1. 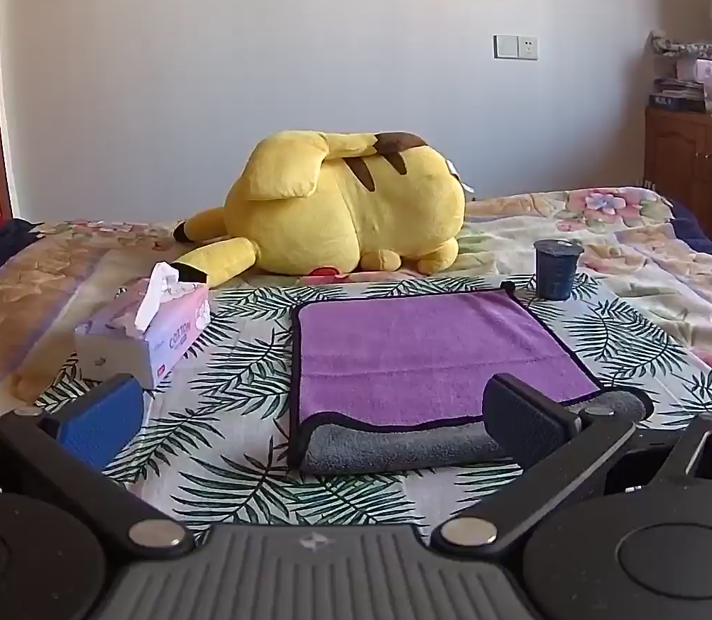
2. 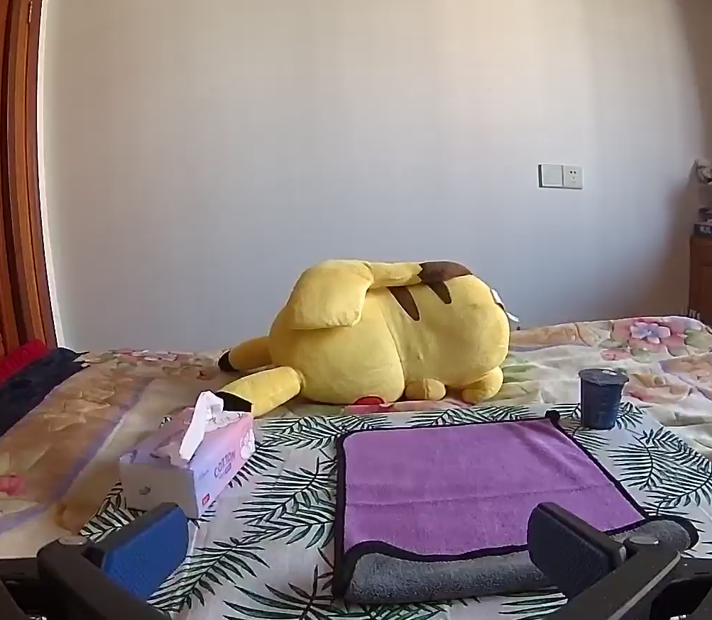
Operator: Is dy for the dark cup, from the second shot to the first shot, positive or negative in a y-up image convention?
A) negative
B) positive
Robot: B) positive
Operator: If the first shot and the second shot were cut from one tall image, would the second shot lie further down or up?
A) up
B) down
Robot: A) up
